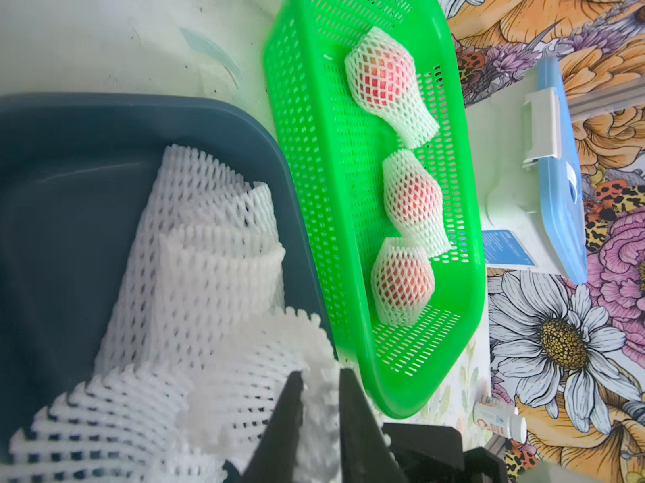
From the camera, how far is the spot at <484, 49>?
About 50 centimetres from the camera.
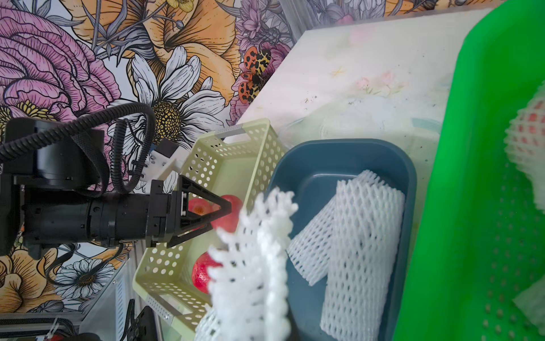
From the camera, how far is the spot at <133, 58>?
About 39 centimetres from the camera.
